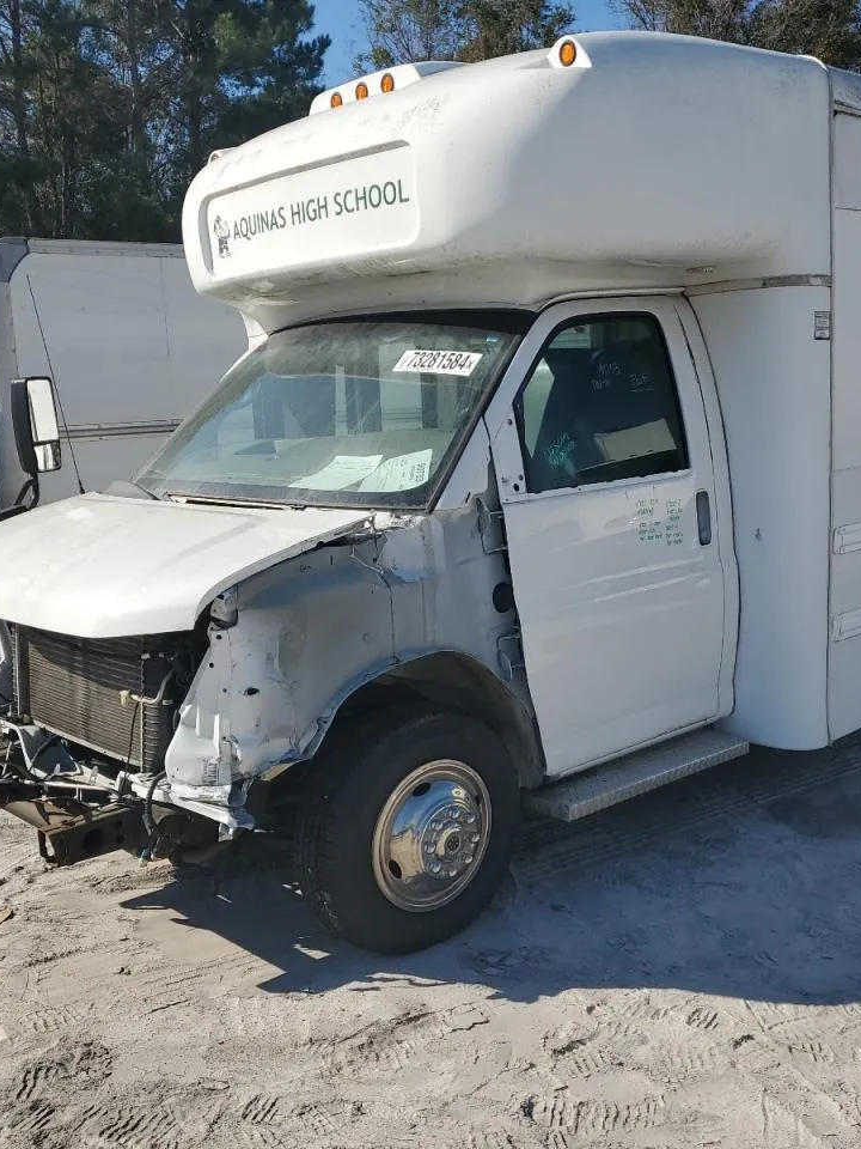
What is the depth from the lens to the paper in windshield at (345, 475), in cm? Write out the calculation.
Edges: (298, 486), (382, 455)
Actual size across the view ≈ 31.2 cm
Apparent size = sqrt((382 - 298)^2 + (486 - 455)^2) = 90 px
Focal length ≈ 1250 px
Distance from the camera = focal length * actual size / apparent size = 1250 * 31.2 / 90 = 433.3 cm
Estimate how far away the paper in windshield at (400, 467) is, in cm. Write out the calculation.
Edges: (361, 483), (432, 467)
Actual size across the view ≈ 24.7 cm
Apparent size = sqrt((432 - 361)^2 + (483 - 467)^2) = 73 px
Distance from the camera = focal length * actual size / apparent size = 1250 * 24.7 / 73 = 422.9 cm
